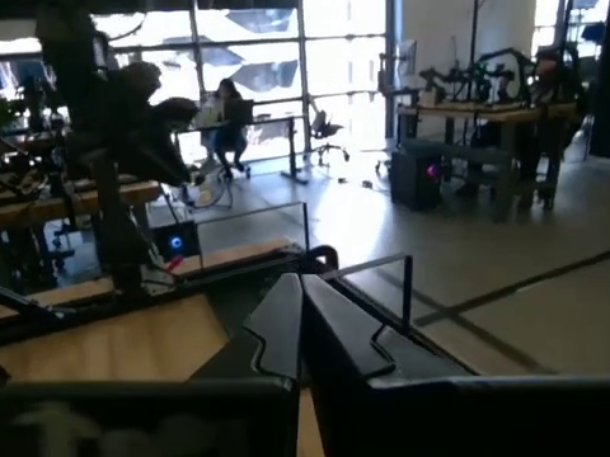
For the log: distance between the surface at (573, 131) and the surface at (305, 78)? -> 107.9 inches
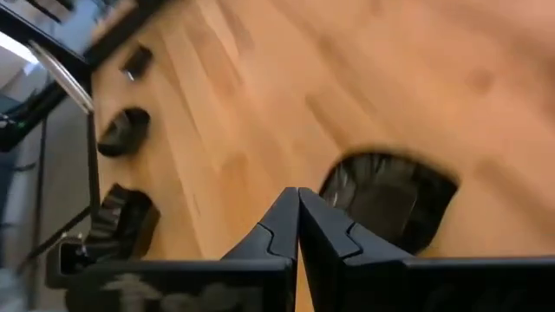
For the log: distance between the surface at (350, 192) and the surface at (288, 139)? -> 3.6 inches
